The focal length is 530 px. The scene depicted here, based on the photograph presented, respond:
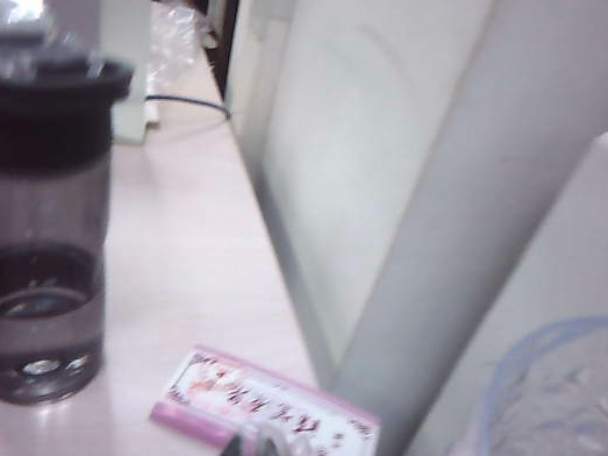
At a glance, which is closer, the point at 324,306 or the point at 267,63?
the point at 324,306

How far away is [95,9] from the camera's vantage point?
1.583ft

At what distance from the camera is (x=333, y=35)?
17.66 inches

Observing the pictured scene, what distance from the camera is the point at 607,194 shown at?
0.26 m

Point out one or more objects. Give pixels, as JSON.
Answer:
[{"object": "mug", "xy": [581, 424]}]

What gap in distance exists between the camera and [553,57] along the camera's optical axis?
0.28 metres

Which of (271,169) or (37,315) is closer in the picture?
(37,315)

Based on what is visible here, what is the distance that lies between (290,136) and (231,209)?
10.1 cm

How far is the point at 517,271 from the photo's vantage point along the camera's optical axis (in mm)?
318

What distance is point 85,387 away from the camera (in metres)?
0.31

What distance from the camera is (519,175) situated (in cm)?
31.9

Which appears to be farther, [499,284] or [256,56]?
[256,56]

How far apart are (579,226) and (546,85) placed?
7.7cm

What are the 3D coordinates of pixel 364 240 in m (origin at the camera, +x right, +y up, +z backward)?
(0.042, -0.009, -0.370)

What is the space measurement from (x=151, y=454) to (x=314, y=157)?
279mm

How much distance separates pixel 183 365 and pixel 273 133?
1.090ft

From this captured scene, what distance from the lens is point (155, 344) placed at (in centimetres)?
35.1

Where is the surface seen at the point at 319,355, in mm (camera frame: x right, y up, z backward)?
(13, -106, -437)
